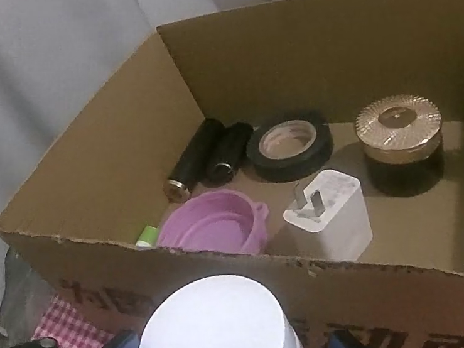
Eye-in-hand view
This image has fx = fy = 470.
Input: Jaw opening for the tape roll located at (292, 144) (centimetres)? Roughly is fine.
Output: 6 cm.
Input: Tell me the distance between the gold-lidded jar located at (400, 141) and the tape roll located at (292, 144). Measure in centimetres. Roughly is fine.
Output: 10 cm.
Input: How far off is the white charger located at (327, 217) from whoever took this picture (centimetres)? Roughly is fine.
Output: 23 cm.
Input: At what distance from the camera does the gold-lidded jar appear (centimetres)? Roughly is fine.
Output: 26 cm.
